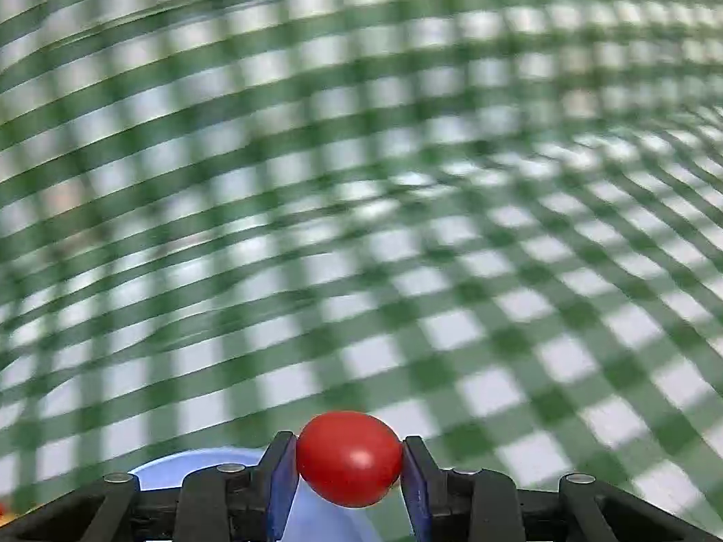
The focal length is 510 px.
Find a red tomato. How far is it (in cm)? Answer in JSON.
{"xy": [348, 467], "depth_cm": 13.3}
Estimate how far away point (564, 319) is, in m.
0.356
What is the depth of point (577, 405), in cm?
30.3
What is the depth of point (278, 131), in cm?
51.8
